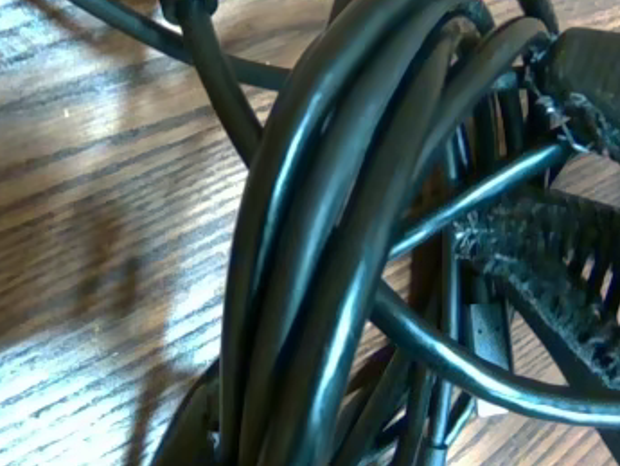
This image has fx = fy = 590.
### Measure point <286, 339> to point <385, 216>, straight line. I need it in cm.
1.7 cm

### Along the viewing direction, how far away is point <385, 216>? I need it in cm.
6.3 cm

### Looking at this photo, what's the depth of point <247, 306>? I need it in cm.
6.4 cm

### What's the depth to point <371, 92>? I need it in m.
0.065 m

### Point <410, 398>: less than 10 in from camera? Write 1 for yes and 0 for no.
1

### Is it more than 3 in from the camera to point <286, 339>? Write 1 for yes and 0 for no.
0

